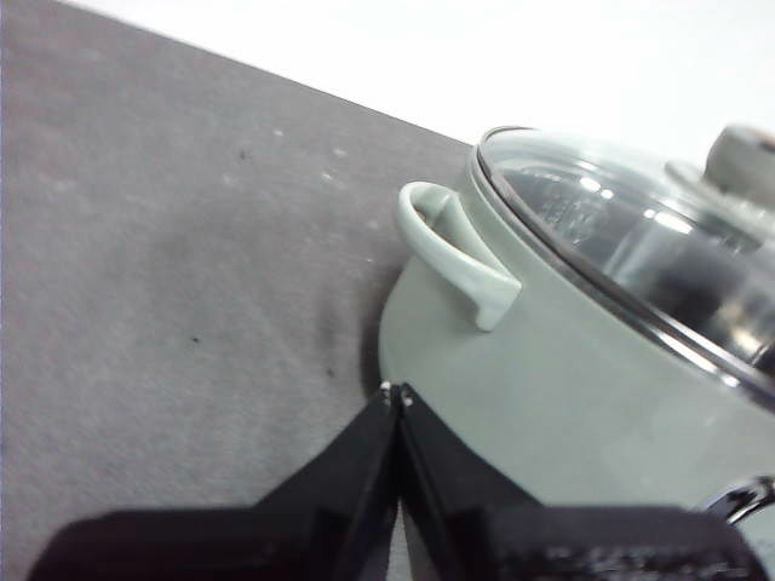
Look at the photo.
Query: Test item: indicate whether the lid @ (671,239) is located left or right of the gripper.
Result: Right
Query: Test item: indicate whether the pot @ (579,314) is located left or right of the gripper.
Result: Right
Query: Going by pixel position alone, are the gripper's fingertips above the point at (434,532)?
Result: Yes
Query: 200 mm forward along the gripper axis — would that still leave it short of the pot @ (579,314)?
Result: No
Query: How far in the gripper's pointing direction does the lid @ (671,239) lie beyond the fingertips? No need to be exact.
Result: 0.22 m
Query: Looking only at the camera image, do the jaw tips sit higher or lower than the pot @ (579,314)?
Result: Lower
